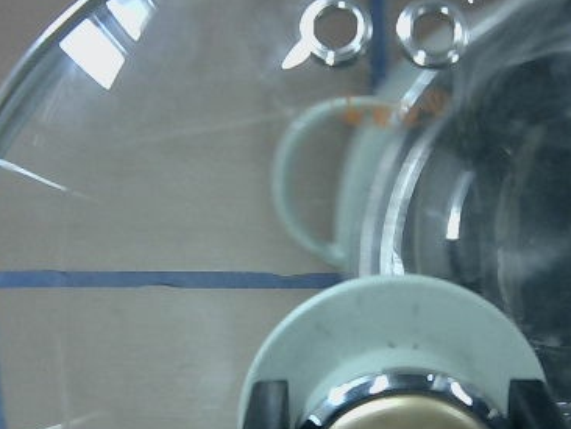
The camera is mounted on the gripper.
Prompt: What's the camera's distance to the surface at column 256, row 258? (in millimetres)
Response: Roughly 440 millimetres from the viewpoint.

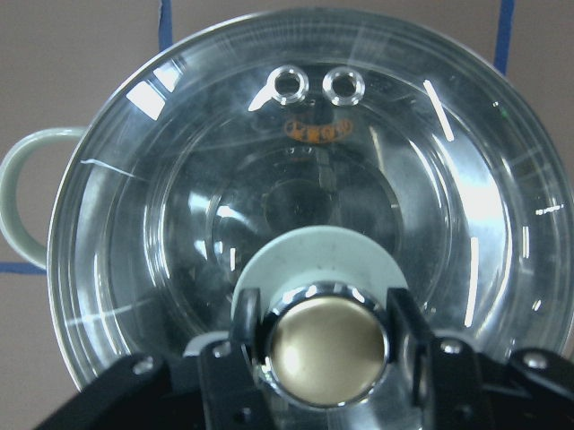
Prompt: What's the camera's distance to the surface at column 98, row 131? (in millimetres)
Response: Roughly 178 millimetres from the viewpoint.

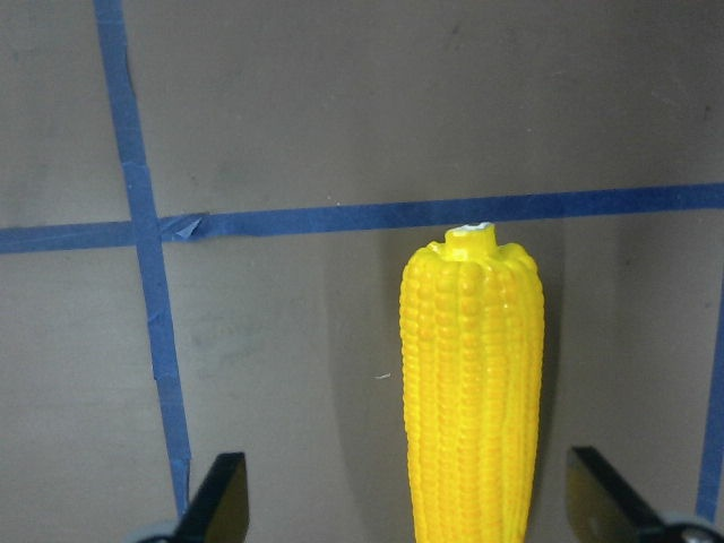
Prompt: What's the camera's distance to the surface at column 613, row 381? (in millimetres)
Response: Roughly 224 millimetres from the viewpoint.

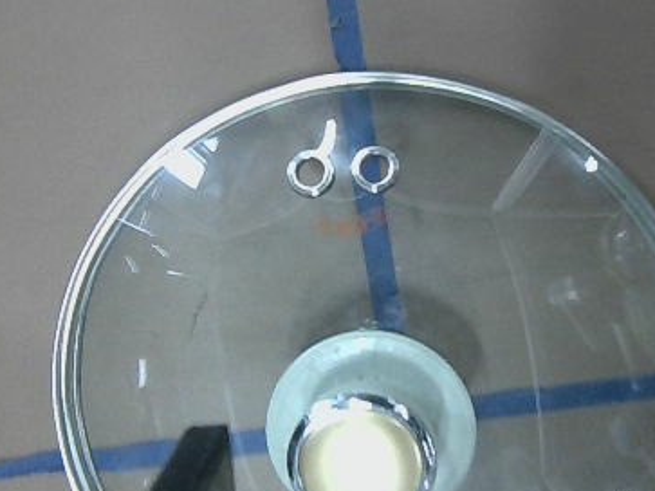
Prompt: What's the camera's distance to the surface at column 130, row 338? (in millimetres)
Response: Roughly 322 millimetres from the viewpoint.

